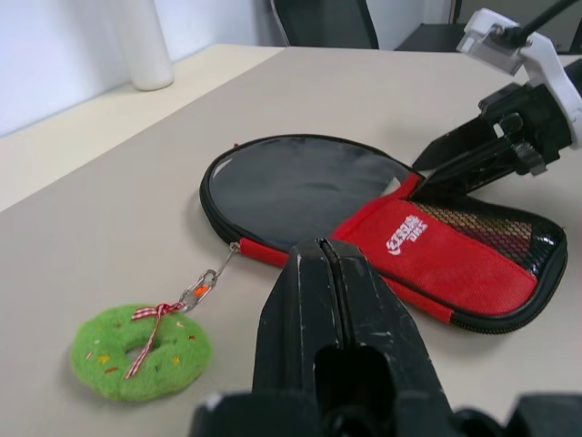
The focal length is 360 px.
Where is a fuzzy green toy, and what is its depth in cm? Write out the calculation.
Pixel: (178, 357)
Opposite edges: (71, 352), (210, 352)
Size in pixels = 210 − 71 = 139 px
True size ≈ 7.9 cm
Distance = focal length × true size / size in pixels = 360 × 7.9 / 139 = 20.5 cm
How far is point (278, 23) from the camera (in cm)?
101.5
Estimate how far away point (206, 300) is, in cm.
23.2
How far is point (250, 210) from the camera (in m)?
0.291
